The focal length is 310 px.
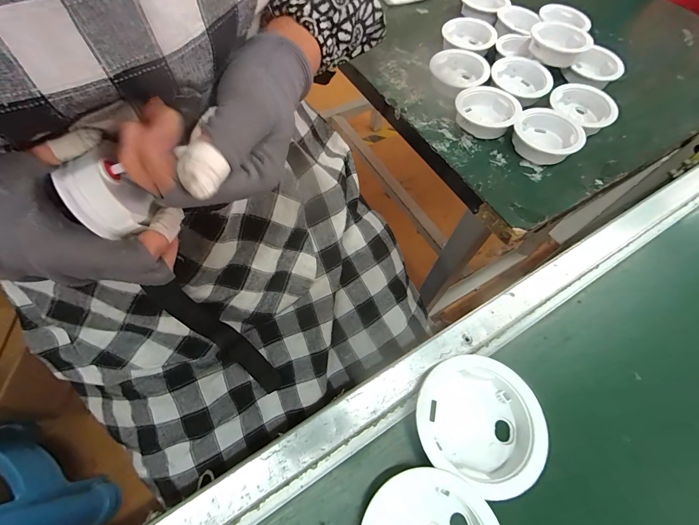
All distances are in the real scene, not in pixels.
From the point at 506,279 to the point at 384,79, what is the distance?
877 mm

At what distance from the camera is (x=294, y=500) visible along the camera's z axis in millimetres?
178

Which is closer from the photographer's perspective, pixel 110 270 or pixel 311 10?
pixel 110 270

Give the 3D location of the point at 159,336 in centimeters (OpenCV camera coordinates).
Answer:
(-20.1, 7.9, 33.2)

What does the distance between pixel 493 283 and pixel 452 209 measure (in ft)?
1.074

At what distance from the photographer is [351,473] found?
187mm

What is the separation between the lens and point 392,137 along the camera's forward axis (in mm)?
1381

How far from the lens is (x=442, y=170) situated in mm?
356

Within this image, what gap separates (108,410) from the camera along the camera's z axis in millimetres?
343

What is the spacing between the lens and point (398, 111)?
0.381 m

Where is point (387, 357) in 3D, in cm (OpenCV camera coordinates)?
(4.6, 11.6, 38.4)

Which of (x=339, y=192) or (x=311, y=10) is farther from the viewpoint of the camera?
(x=339, y=192)

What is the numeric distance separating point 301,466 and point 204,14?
24.3 cm

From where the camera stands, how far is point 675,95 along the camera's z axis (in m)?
0.417

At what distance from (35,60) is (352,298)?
1.043 ft

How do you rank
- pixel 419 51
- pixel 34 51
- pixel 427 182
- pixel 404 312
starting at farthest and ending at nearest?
pixel 427 182 > pixel 419 51 > pixel 404 312 > pixel 34 51

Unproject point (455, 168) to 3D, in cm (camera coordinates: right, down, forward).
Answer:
(11.6, -10.2, 34.0)

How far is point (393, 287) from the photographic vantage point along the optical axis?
1.318 feet

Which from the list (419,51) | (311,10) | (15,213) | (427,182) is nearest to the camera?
(15,213)

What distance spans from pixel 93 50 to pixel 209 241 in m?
0.153

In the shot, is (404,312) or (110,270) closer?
(110,270)

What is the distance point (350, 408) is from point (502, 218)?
0.236 m

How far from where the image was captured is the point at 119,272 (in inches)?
7.80
